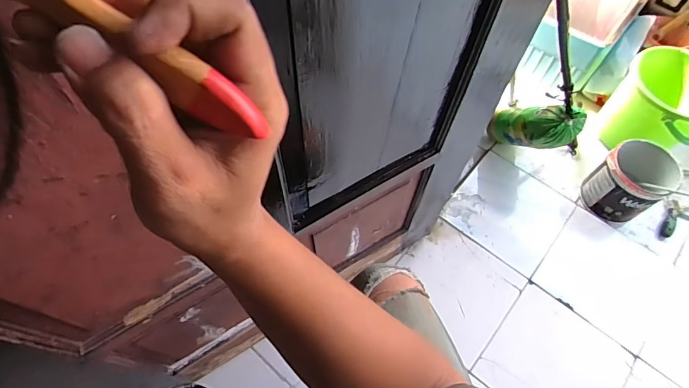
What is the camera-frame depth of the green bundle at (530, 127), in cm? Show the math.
Edge pixels: (487, 127), (583, 127)
Real size parallel to the image plane ≈ 26.6 cm
Apparent size = 583 − 487 = 96 px
Focal length ≈ 410 px
Depth = focal length × real size / apparent size = 410 × 26.6 / 96 = 113.6 cm
